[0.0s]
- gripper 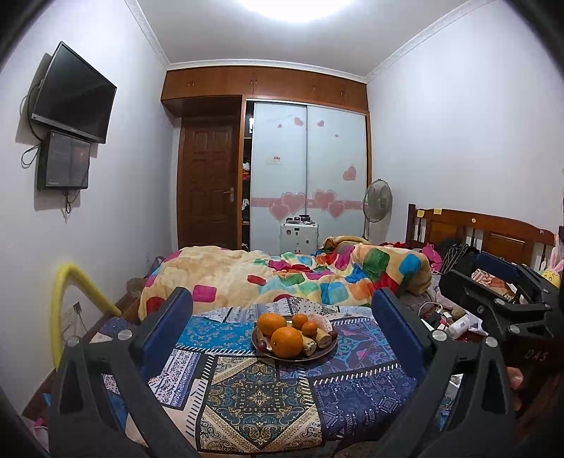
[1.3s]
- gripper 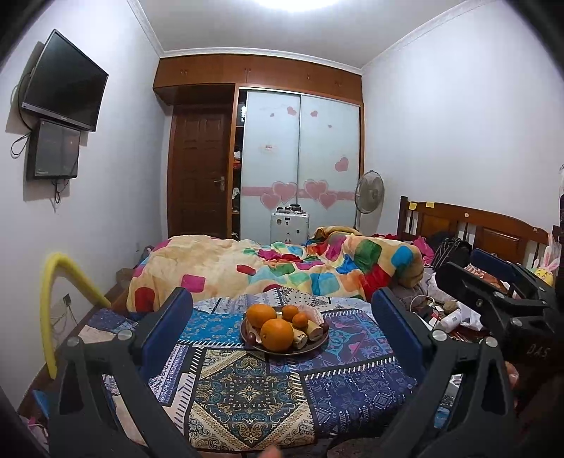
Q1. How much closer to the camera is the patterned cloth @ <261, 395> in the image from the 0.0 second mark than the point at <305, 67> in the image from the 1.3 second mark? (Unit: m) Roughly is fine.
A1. 1.8 metres

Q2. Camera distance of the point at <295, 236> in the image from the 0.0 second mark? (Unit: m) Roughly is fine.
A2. 2.0 metres

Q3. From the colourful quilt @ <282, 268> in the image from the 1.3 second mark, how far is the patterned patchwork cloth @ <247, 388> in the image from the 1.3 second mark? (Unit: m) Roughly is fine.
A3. 0.7 metres

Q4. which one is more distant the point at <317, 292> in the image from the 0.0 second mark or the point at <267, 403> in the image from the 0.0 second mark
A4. the point at <317, 292> in the image from the 0.0 second mark

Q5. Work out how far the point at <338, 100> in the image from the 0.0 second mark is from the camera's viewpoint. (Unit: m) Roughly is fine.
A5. 2.3 metres

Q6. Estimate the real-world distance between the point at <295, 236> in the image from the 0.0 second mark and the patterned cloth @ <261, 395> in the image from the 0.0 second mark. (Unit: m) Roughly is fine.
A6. 1.8 metres

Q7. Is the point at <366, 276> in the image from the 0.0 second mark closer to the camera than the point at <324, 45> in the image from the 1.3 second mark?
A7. yes

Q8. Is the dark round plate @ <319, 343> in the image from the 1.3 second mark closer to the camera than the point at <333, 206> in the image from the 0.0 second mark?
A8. yes

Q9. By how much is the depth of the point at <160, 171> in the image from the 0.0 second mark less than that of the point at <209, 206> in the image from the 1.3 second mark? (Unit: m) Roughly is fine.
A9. 0.5 metres

